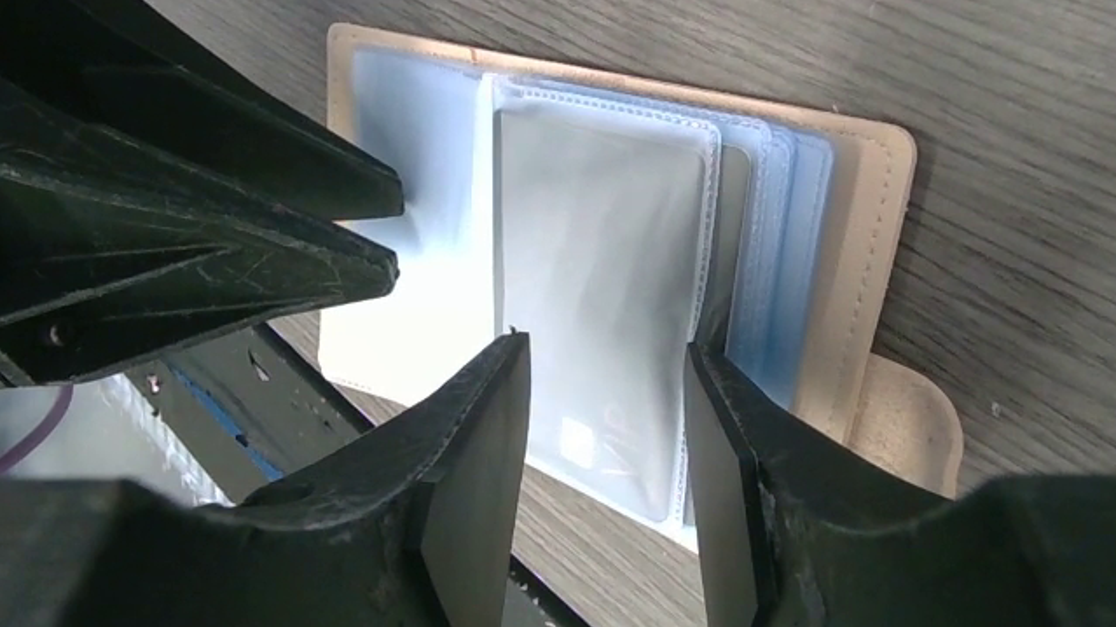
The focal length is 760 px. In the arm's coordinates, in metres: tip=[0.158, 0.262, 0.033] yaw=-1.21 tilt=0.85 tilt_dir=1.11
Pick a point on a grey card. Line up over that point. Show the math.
Grey card: pixel (605, 226)
Where the gripper would land: (644, 334)
Error right in the image ≈ -0.011 m
Error up in the image ≈ 0.022 m
Image right, in the arm's axes = (cos(yaw), sin(yaw)) = (cos(-1.21), sin(-1.21)) = (0.353, -0.936)
Image up, in the arm's axes = (-sin(yaw), cos(yaw)) = (0.936, 0.353)
Move = error right × image right + error up × image up = -0.011 × (0.353, -0.936) + 0.022 × (0.936, 0.353) = (0.017, 0.018) m
New position = tip + move = (0.158, 0.262) + (0.017, 0.018) = (0.175, 0.280) m
Distance to move = √(0.017² + 0.018²) = 0.025 m
Already lined up (within 0.02 m)? 0.025 ≥ 0.02, so no
